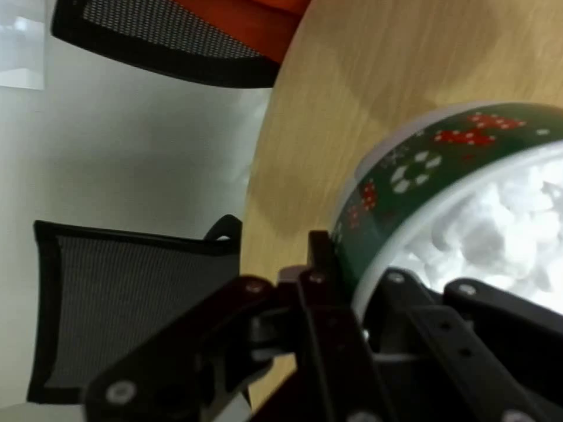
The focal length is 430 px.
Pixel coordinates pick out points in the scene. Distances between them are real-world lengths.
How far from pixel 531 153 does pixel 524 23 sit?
0.747 ft

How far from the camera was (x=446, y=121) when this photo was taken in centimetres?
14.4

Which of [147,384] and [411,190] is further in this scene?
[411,190]

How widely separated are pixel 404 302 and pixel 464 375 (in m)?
0.034

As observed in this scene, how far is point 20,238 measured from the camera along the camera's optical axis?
3.724 feet

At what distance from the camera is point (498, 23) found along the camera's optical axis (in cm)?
30.3

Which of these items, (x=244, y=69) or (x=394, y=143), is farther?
(x=244, y=69)

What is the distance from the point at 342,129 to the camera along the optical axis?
420 millimetres

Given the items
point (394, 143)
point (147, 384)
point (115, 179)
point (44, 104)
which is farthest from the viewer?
point (115, 179)

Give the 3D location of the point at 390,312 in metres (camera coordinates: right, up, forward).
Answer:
(0.029, -0.027, 0.116)

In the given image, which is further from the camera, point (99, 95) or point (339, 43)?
point (99, 95)

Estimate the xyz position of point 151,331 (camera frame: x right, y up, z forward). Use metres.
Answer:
(-0.258, -0.238, 0.833)

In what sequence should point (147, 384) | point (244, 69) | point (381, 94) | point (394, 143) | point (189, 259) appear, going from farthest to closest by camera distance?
point (189, 259), point (244, 69), point (381, 94), point (394, 143), point (147, 384)

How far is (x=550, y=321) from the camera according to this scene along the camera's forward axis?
11.0 cm

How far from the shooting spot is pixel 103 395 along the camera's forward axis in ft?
0.262

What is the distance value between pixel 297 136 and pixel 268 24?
0.473 ft

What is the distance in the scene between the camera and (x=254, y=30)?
0.520 metres

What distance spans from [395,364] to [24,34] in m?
1.168

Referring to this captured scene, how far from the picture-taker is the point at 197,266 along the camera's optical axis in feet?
2.566

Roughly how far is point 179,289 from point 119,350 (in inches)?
7.47

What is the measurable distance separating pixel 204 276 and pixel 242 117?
70.1 centimetres

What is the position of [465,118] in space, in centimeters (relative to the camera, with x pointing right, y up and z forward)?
(5.8, 2.9, 14.1)

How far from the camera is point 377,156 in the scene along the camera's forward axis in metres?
0.153
